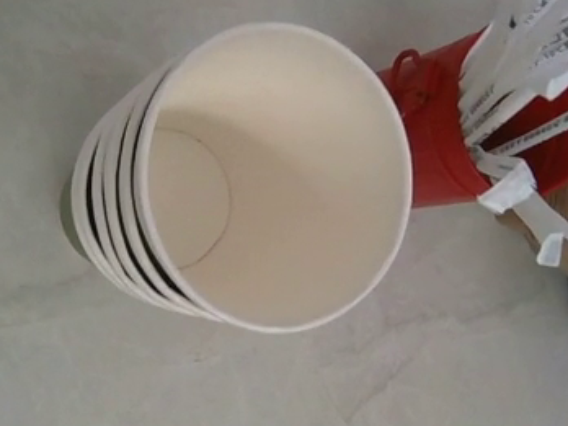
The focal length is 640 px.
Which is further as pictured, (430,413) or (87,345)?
(430,413)

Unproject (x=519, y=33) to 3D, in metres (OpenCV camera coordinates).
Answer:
(0.084, -0.064, 0.237)

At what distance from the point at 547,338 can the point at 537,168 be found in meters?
0.192

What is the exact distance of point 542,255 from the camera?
246mm

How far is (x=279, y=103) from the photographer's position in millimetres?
248

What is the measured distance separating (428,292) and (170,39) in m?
0.241

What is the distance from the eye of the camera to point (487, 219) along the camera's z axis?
1.577 feet

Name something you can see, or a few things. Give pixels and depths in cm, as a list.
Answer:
- stacked cups [273, 177]: 28.4 cm

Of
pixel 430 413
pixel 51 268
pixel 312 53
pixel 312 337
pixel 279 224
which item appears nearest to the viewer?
pixel 312 53

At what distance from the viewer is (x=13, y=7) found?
12.84 inches

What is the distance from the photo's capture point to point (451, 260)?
0.462 m

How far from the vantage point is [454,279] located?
0.463m

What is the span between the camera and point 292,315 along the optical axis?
0.646ft

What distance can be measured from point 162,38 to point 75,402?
20.7 cm

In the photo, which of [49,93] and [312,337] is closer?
[49,93]

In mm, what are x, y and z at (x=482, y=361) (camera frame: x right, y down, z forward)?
(144, 109, 473)

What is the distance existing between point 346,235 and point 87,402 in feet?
0.615

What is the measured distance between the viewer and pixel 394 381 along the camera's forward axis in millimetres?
434
